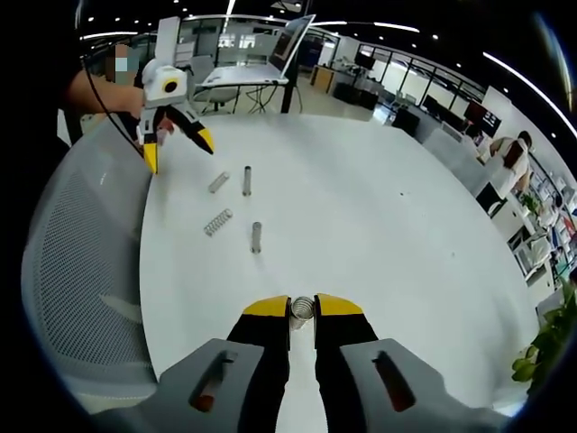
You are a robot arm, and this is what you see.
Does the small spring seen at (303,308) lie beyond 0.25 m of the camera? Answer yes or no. No
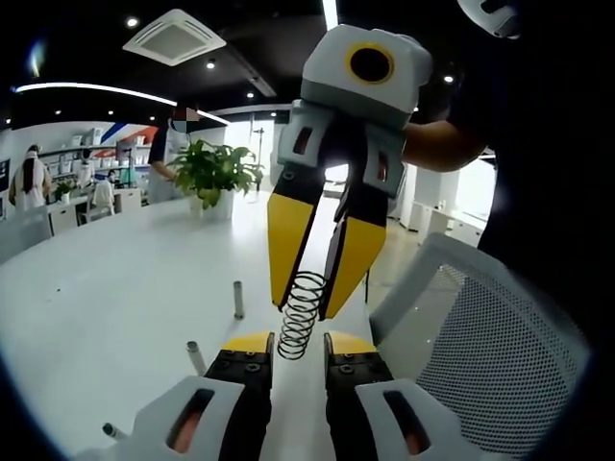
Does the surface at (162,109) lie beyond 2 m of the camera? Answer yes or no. Yes
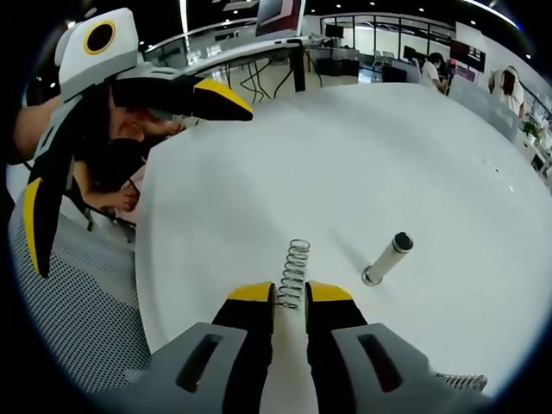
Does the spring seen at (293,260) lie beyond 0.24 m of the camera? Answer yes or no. No
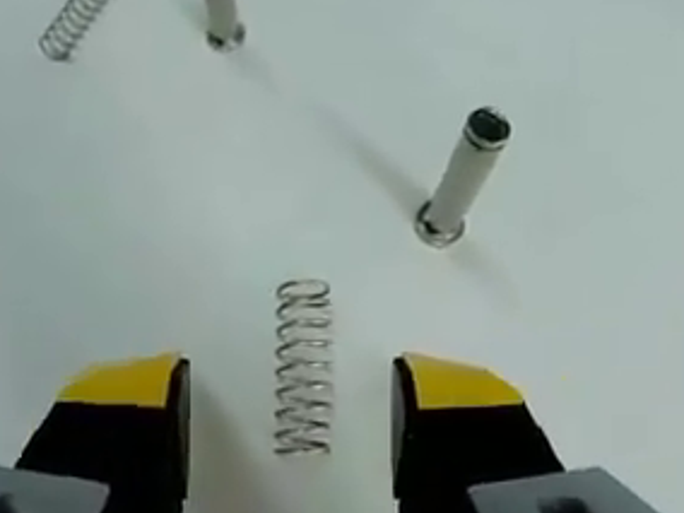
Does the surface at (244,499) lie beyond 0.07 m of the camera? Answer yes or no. Yes
